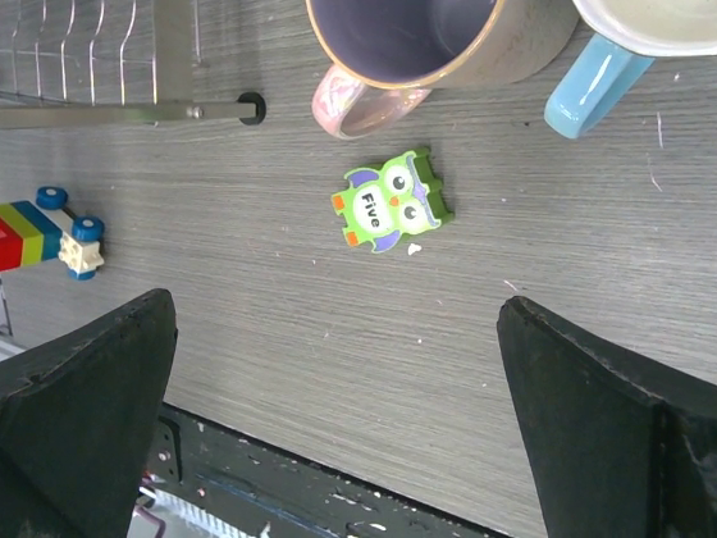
Q: one word, left or right: which side of the blue mug at 607,69 is the purple-lined mug at 442,12 on in the picture?
A: left
Q: Does the purple-lined mug at 442,12 lie farther from the camera than the blue mug at 607,69, or closer to it?
A: farther
